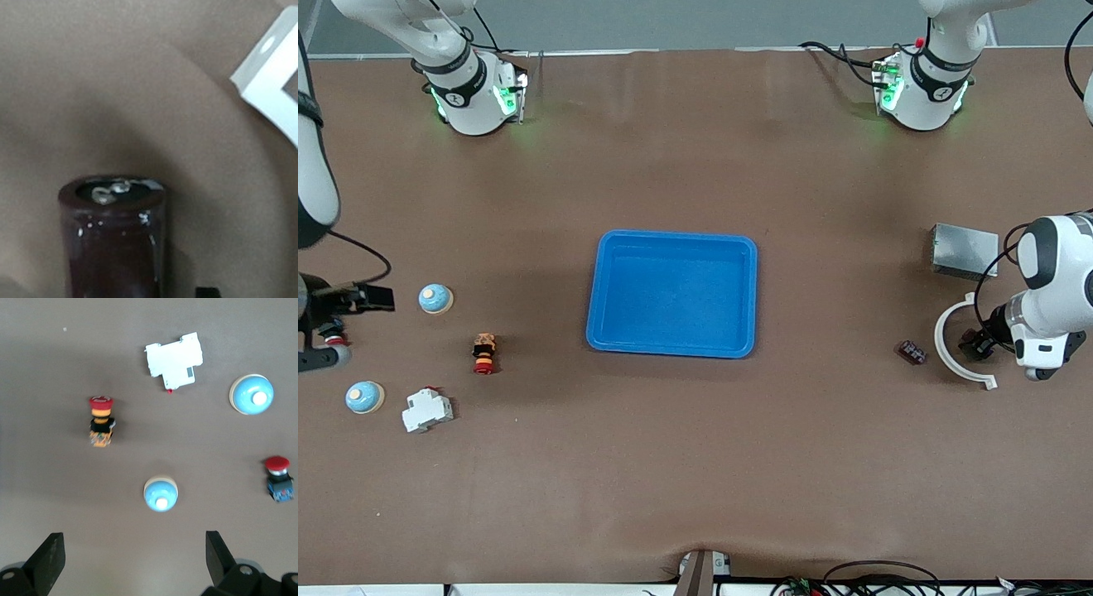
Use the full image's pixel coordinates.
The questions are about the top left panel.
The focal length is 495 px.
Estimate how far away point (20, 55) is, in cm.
14.4
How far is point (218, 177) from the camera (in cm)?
15.0
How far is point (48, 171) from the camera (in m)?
0.152
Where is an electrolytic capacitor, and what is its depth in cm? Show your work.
Position in the image: (112, 293)
Edges: (65, 292), (162, 292)
Size in pixels = 162 − 65 = 97 px
Actual size ≈ 2.6 cm
Distance from the camera = focal length × actual size ÷ size in pixels = 495 × 2.6 ÷ 97 = 13.3 cm
